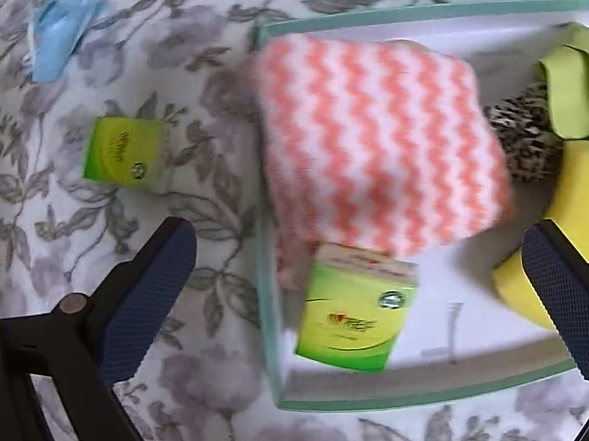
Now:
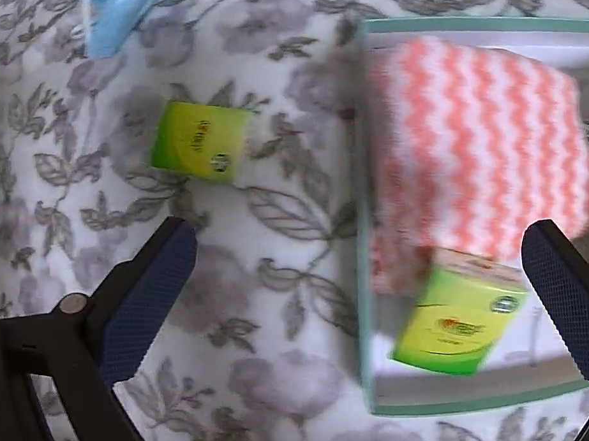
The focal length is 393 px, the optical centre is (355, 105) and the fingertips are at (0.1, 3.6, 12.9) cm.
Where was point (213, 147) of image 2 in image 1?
[132, 156]
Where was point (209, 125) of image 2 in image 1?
[129, 137]
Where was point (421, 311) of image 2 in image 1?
[310, 306]
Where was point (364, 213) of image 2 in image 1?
[259, 211]
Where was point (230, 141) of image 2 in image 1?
[146, 150]
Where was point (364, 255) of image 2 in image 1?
[268, 252]
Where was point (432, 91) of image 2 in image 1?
[296, 88]
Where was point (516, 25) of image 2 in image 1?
[422, 14]
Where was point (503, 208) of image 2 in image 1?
[387, 200]
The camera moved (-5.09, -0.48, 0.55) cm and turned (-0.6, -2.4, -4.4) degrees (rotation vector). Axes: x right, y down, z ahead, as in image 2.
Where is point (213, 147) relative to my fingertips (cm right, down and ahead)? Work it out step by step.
Same point in image 1: (132, 156)
Lens distortion: too large to triangulate
Depth: about 22.2 cm
Right of the camera: about -8.4 cm
Down from the camera: about 2.5 cm
From the fingertips = (right, down, depth) - fingertips = (-8.4, 2.5, 22.2) - (0.1, 3.6, 12.9) = (-8.5, -1.1, 9.3) cm
Between the fingers? no
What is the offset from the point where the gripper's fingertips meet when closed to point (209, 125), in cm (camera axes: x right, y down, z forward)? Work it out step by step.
Same point in image 1: (129, 137)
Lens distortion: too large to triangulate
Depth: about 22.8 cm
Right of the camera: about -8.9 cm
Down from the camera: about 1.2 cm
From the fingertips = (right, down, depth) - fingertips = (-8.9, 1.2, 22.8) - (0.1, 3.6, 12.9) = (-9.0, -2.4, 9.9) cm
Between the fingers? no
